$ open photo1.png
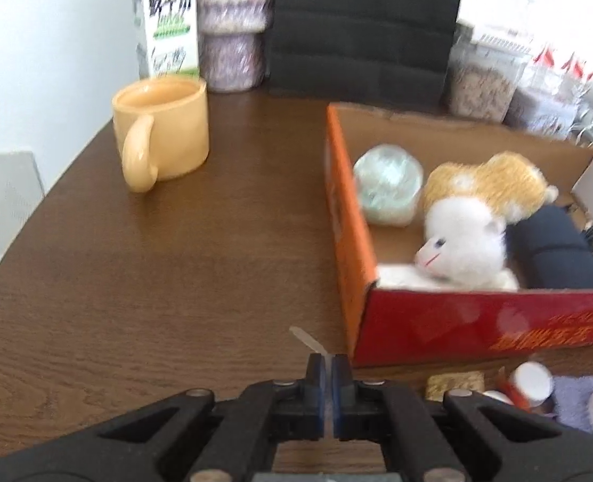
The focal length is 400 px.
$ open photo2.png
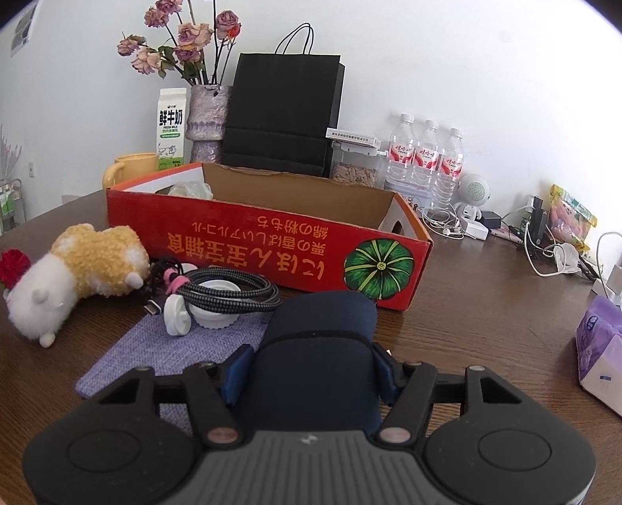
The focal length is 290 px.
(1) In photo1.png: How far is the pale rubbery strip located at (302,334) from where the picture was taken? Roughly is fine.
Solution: 25 cm
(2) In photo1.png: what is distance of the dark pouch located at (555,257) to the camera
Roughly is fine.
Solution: 26 cm
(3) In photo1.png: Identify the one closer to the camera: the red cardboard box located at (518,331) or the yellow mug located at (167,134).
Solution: the red cardboard box
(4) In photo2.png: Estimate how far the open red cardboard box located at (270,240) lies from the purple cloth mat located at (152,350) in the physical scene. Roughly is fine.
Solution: 13 cm
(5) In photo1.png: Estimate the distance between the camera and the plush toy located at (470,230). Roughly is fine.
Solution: 25 cm
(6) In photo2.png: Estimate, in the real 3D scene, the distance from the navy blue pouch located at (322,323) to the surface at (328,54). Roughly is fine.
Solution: 73 cm
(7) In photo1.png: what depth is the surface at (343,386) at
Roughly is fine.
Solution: 11 cm
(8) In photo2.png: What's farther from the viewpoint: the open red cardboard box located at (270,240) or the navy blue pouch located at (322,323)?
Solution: the open red cardboard box
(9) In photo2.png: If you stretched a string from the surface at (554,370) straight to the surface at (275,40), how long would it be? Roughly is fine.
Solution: 87 cm
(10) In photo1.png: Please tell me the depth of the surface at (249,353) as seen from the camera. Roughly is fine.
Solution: 23 cm
